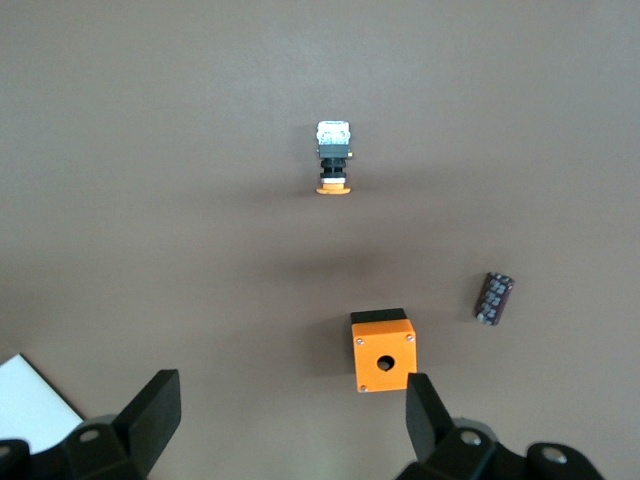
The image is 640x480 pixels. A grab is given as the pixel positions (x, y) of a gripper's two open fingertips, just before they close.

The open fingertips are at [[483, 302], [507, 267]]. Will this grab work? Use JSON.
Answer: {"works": false, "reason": "finger_hits_object"}

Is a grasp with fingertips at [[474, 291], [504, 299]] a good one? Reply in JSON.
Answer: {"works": true}

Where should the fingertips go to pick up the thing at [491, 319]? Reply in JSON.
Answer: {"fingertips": [[472, 324], [511, 267]]}

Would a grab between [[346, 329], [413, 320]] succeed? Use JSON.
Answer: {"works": true}

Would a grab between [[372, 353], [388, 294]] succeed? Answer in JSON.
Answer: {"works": false, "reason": "finger_hits_object"}

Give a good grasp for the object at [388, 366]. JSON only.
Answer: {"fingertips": [[346, 352], [417, 345]]}

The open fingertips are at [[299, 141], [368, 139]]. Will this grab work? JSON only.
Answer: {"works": true}

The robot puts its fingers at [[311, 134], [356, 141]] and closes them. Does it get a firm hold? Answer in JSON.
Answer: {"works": true}

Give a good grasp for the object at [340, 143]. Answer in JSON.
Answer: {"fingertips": [[309, 157], [358, 157]]}

